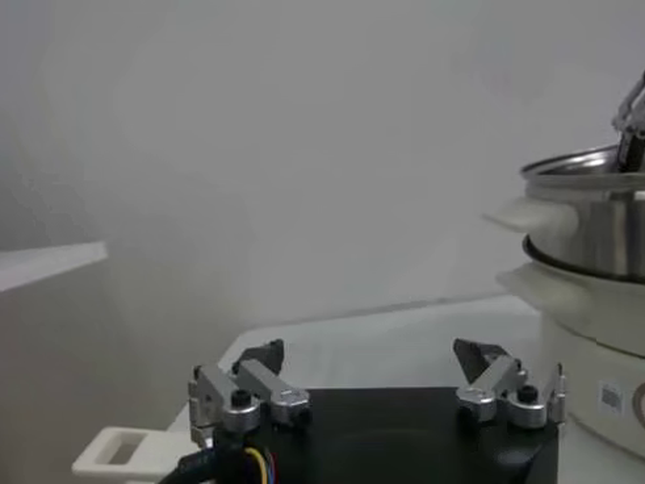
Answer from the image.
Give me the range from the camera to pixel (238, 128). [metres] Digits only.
0.676
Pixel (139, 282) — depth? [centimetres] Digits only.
75.8
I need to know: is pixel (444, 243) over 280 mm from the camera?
Yep
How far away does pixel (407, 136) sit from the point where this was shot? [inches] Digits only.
25.3
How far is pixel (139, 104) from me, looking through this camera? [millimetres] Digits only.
689
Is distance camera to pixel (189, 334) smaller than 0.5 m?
Nope
